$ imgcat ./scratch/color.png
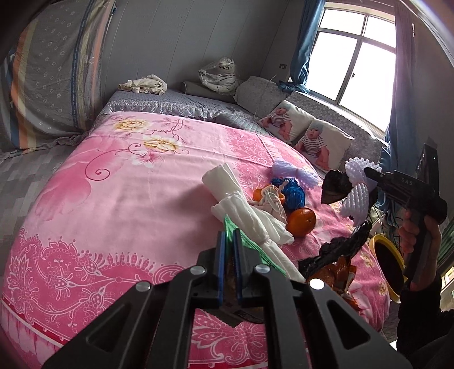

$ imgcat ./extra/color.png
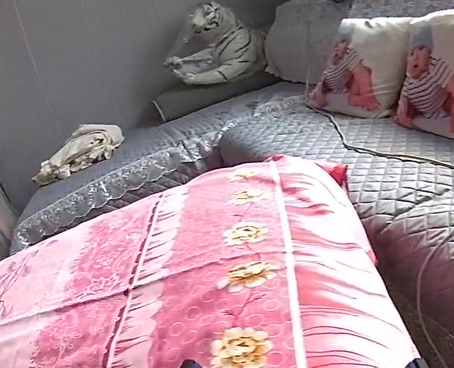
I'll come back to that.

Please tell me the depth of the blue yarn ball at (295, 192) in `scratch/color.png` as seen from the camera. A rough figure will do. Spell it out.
Thirty-two centimetres.
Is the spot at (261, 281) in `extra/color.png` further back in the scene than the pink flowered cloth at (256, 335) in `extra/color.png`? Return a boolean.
True
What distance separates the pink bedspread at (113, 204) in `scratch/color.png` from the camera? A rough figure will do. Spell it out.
Twenty-one centimetres.
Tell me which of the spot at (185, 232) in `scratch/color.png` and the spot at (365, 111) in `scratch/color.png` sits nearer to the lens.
The spot at (185, 232) in `scratch/color.png`.
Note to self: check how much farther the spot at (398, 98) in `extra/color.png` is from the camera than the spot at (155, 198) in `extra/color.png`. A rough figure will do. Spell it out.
Forty-nine centimetres.
